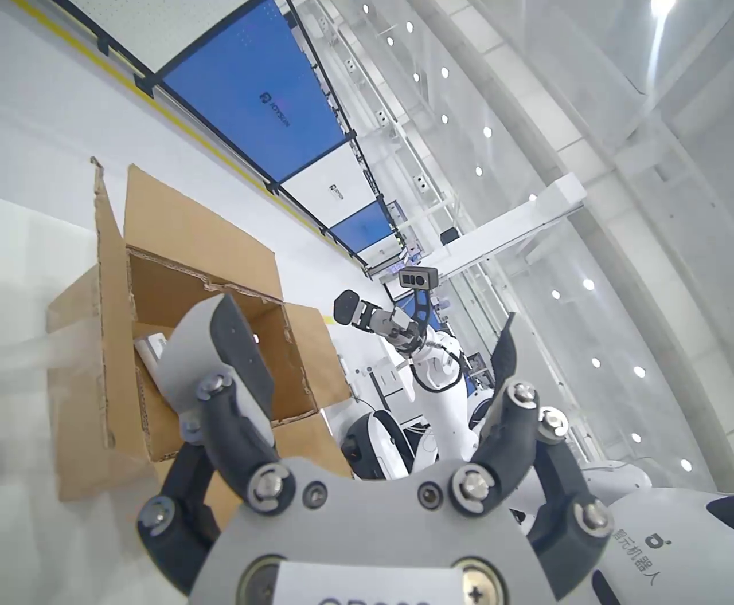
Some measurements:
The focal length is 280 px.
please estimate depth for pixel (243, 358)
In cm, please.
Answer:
Approx. 10 cm.
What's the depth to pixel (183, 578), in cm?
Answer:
Approx. 6 cm.
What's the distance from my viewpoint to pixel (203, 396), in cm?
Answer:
Approx. 8 cm.
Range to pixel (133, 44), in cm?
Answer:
Approx. 151 cm.
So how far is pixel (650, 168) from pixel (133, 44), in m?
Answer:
Approx. 6.12 m.
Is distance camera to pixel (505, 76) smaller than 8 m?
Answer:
Yes.
